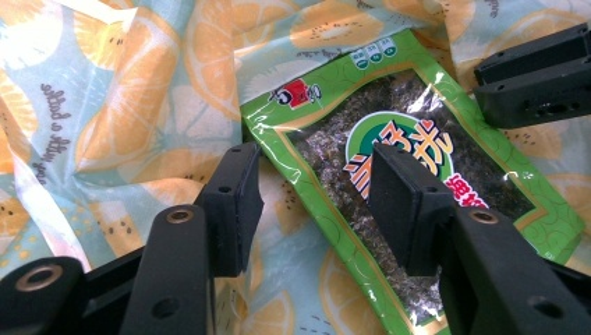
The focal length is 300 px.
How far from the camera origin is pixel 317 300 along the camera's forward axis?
0.388 feet

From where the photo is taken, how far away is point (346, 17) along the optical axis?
0.489ft

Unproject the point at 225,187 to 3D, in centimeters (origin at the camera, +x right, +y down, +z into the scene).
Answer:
(-1.8, 0.5, 7.6)

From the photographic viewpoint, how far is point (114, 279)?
63 mm

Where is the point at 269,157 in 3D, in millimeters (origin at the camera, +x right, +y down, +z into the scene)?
(-10, -4, 121)

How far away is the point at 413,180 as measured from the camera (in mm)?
81

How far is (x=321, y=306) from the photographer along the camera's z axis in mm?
118

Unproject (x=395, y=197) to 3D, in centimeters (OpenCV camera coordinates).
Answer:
(2.9, 0.9, 8.7)

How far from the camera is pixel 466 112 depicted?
5.67 inches

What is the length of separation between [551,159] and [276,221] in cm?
13.2

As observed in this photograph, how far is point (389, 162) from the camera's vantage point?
3.59 inches

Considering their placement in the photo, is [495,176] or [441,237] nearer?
[441,237]

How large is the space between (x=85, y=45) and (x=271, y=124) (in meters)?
0.076

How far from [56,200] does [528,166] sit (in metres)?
0.188

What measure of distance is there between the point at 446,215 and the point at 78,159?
4.48 inches

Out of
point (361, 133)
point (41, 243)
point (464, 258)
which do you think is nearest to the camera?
point (464, 258)

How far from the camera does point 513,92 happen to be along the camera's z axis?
0.126 m

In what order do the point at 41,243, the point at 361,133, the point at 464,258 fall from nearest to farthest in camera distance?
the point at 464,258 < the point at 41,243 < the point at 361,133

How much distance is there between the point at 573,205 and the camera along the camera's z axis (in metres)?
0.135

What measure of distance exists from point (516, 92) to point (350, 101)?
0.069 meters

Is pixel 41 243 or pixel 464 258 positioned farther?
pixel 41 243

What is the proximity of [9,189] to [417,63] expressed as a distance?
0.176 meters
